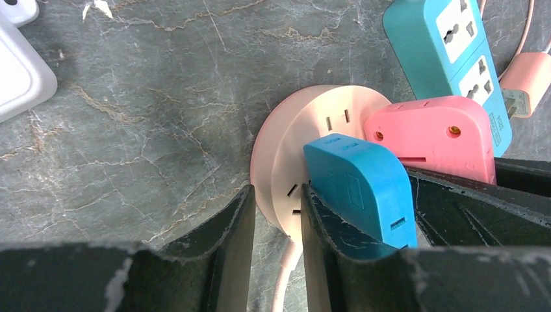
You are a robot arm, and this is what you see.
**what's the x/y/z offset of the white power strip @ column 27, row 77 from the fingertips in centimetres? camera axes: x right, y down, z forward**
-9.2, -4.8, -4.6

